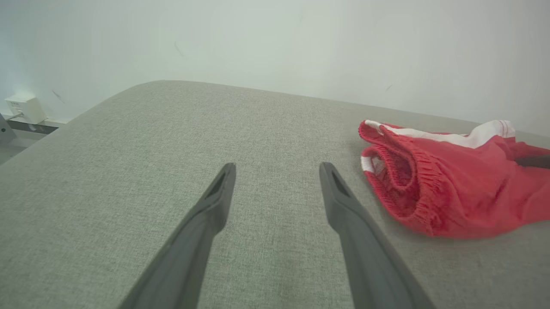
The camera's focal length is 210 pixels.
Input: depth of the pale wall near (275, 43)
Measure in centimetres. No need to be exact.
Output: roughly 53 cm
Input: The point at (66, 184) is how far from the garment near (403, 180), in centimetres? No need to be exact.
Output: roughly 33 cm
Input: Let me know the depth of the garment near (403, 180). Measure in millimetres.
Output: roughly 196 mm
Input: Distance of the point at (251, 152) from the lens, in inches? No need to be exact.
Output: roughly 10 in
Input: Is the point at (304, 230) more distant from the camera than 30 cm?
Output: no
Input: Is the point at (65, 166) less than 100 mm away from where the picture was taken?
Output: no
